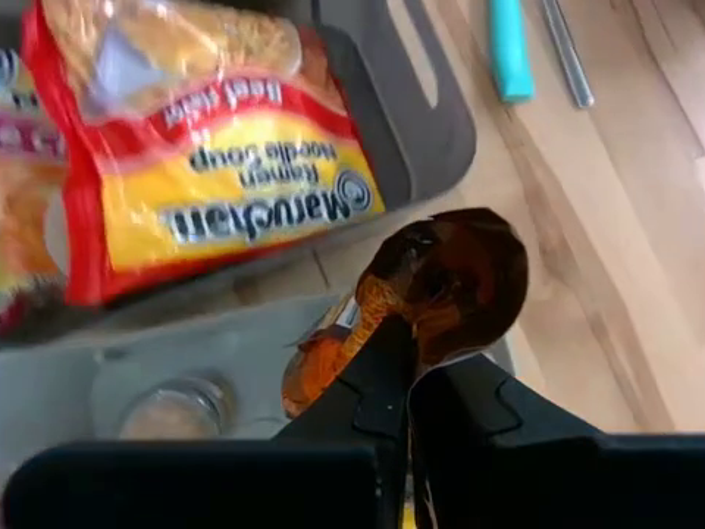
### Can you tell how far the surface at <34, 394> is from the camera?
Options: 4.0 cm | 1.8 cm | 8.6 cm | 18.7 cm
18.7 cm

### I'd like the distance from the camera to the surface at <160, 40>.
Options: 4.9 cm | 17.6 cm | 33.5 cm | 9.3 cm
17.6 cm

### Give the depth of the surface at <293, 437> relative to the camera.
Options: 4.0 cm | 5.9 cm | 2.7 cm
5.9 cm

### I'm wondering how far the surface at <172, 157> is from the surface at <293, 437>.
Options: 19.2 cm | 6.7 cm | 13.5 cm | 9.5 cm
13.5 cm

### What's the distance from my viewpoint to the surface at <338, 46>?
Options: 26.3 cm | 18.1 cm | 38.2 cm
26.3 cm

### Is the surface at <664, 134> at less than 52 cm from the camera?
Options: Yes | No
Yes

